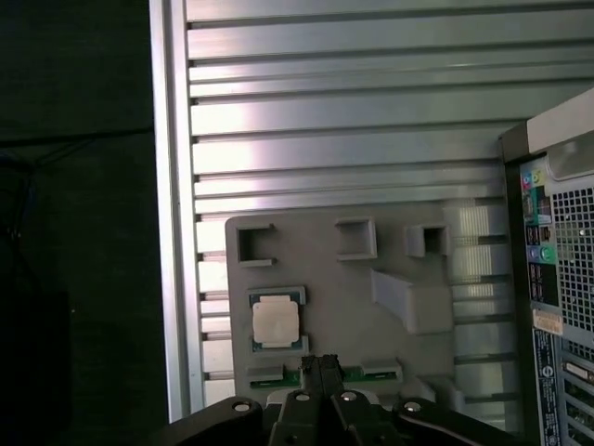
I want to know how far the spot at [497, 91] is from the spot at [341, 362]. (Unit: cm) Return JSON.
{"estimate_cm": 31.9}
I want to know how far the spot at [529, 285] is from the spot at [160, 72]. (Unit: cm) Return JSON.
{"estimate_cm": 42.4}
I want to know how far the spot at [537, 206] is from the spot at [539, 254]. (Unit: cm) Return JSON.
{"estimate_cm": 4.4}
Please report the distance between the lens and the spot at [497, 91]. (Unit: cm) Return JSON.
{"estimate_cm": 37.7}
